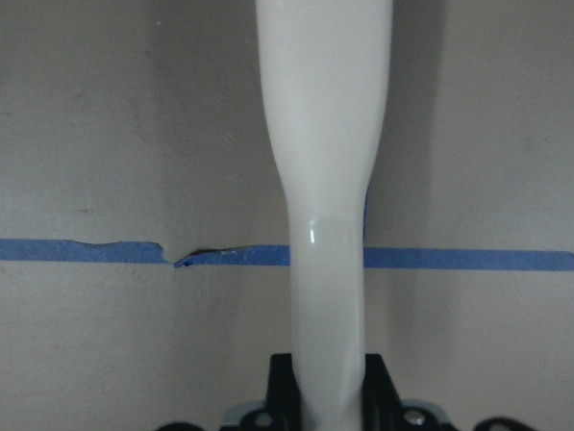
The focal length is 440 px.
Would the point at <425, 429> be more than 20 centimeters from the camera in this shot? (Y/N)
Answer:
N
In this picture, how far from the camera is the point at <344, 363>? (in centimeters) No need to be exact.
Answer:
about 13 centimeters
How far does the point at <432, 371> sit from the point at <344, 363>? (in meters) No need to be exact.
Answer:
about 0.11 meters
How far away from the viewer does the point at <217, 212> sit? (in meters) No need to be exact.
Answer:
about 0.19 meters
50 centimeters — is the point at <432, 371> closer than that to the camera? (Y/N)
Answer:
Y
